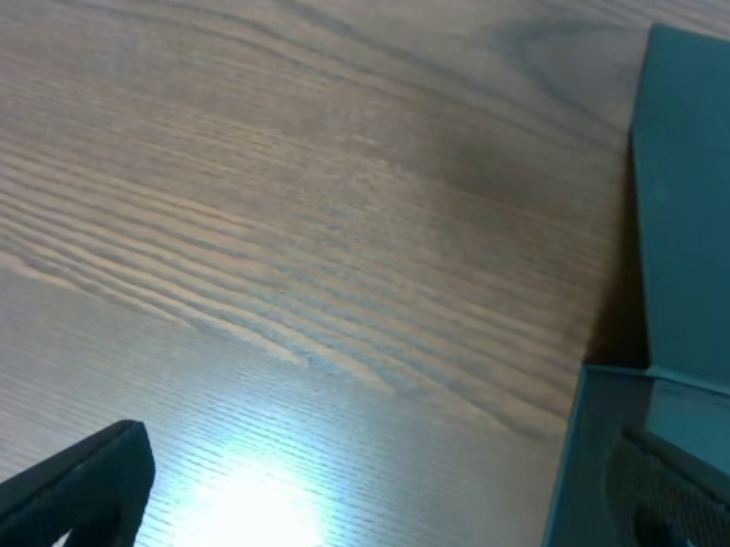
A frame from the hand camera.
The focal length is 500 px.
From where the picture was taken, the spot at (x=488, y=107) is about thirty-four centimetres away.
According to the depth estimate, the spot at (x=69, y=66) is thirty-five centimetres from the camera.
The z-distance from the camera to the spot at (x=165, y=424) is thirty-two centimetres.
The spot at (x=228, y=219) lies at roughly thirty-three centimetres from the camera.
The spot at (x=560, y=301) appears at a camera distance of thirty-two centimetres.
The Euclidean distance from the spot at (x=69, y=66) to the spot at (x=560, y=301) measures thirty-eight centimetres.
